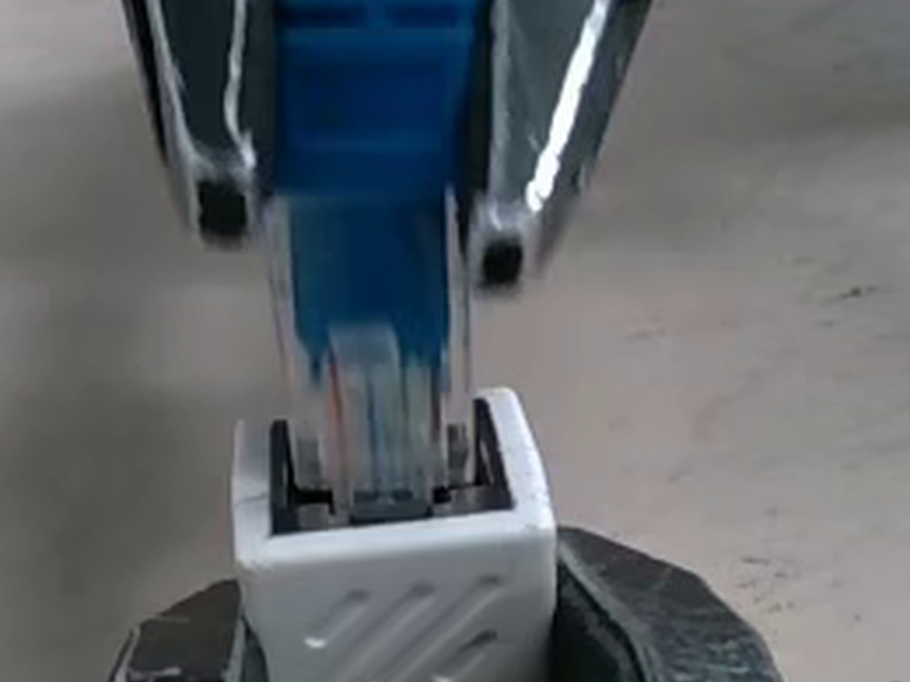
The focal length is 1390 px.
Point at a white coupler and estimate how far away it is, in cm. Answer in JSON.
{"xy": [397, 669], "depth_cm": 8.7}
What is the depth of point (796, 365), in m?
0.135
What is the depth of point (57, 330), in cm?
14.8
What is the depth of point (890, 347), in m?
0.136
